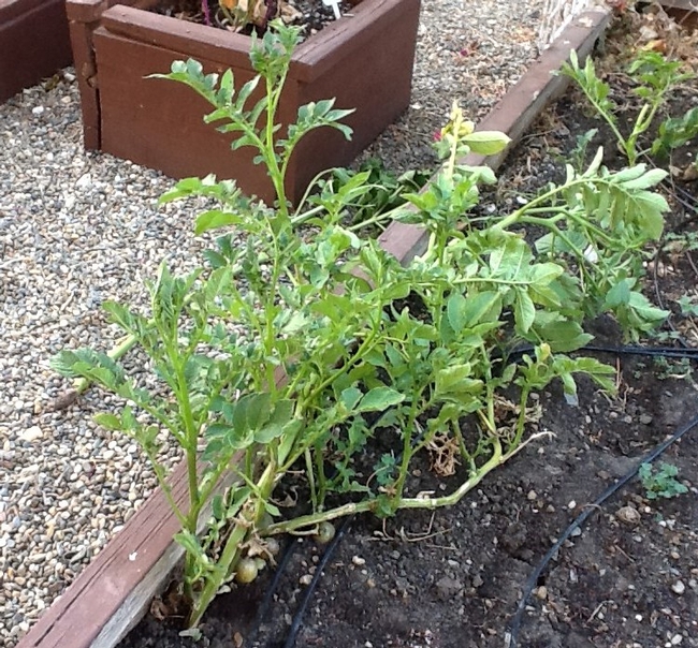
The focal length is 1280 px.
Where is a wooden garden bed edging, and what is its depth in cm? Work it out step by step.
Location: (513, 113)
Endpoints: (395, 254), (601, 10)
Size in pixels = √((601 - 395)² + (254 - 10)²) = 319 px
Actual size ≈ 68.6 cm
Distance = focal length · actual size / size in pixels = 1280 · 68.6 / 319 = 275.3 cm
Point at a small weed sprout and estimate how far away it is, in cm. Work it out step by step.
Location: (660, 481)
Endpoints: (638, 472), (687, 491)
Size in pixels = √((687 - 638)² + (491 - 472)²) = 53 px
Actual size ≈ 8.1 cm
Distance = focal length · actual size / size in pixels = 1280 · 8.1 / 53 = 195.6 cm
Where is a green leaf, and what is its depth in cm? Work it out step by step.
Location: (379, 399)
Endpoints: (357, 407), (403, 394)
Size in pixels = √((403 - 357)² + (407 - 394)²) = 48 px
Actual size ≈ 5.7 cm
Distance = focal length · actual size / size in pixels = 1280 · 5.7 / 48 = 152.0 cm
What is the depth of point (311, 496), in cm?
183.3
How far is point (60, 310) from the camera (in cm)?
215.5
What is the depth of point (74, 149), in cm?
256.8
